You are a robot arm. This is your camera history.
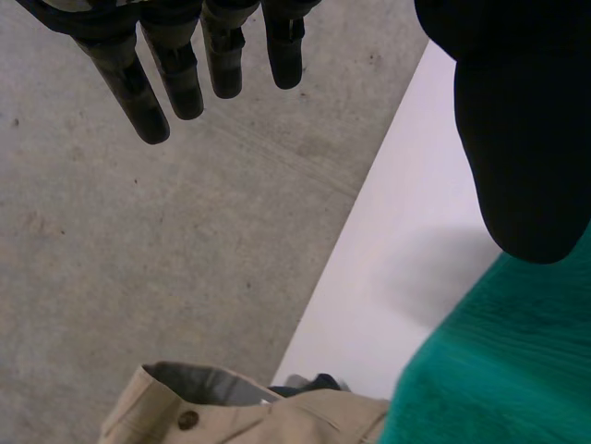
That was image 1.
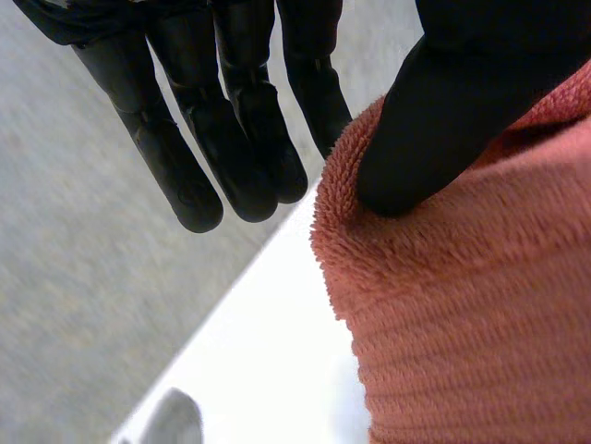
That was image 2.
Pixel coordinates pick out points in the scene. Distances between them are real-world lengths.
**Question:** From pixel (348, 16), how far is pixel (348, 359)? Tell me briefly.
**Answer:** Just about 29.3 inches.

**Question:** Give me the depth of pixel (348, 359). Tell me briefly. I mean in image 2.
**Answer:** 13.4 inches or so.

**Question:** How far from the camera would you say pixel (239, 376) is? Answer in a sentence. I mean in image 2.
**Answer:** I'd estimate 17.5 inches.

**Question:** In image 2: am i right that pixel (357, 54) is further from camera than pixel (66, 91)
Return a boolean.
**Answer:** True

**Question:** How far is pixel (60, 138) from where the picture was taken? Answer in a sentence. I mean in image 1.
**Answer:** That's 19.9 inches.

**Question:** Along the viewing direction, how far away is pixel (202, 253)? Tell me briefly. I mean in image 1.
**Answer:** Close to 21.8 inches.

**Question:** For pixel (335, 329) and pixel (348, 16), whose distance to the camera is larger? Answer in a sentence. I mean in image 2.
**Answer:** Pixel (348, 16), it's more distant.

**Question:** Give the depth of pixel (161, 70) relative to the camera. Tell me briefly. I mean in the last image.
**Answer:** Somewhere near 24.1 inches.

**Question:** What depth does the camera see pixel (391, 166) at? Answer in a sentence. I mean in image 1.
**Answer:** It's about 20.2 inches away.

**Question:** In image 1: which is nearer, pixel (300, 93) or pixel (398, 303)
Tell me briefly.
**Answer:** pixel (398, 303)

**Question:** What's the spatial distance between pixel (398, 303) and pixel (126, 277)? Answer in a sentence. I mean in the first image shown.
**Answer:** It's about 15.6 inches.

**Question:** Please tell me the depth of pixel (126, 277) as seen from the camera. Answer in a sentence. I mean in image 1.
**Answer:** It's about 20.9 inches away.

